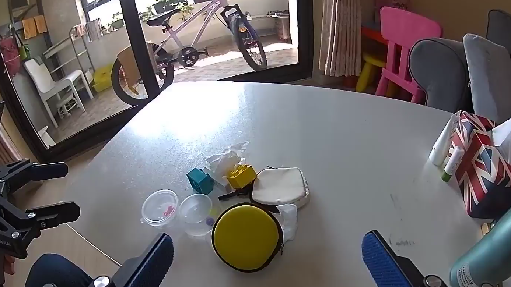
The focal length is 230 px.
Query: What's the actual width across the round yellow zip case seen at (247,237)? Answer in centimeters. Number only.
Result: 7.6
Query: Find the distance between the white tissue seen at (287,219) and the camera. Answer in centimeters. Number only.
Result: 26.1
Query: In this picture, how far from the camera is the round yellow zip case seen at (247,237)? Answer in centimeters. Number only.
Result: 24.0
